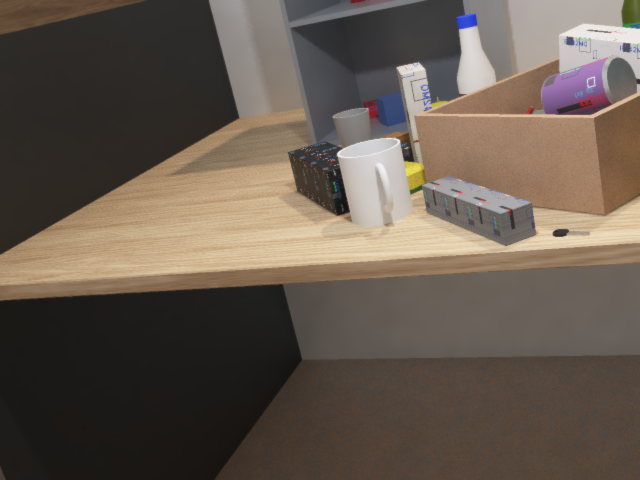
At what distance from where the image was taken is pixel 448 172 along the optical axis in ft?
3.781

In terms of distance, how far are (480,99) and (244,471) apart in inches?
47.49

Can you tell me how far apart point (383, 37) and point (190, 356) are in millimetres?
888

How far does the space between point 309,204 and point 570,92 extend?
0.437 m

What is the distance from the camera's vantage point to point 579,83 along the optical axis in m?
1.087

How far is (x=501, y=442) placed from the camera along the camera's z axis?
1896mm

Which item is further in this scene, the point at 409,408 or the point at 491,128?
the point at 409,408

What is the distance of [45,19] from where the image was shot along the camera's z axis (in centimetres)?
488.2

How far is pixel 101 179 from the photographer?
1707mm

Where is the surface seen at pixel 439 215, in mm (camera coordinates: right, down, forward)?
(162, -33, 1091)

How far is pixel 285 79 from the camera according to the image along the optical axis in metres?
2.175

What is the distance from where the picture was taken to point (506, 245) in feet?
3.113

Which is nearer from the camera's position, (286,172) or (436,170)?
(436,170)

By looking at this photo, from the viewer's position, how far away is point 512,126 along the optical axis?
3.373 feet

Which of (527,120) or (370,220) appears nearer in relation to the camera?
(527,120)

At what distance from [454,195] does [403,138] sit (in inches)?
17.56

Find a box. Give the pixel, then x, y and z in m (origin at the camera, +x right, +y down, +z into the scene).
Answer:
[480, 210], at (0.196, -0.036, 0.978)

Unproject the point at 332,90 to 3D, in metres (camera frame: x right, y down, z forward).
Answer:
(0.028, -0.329, 1.766)
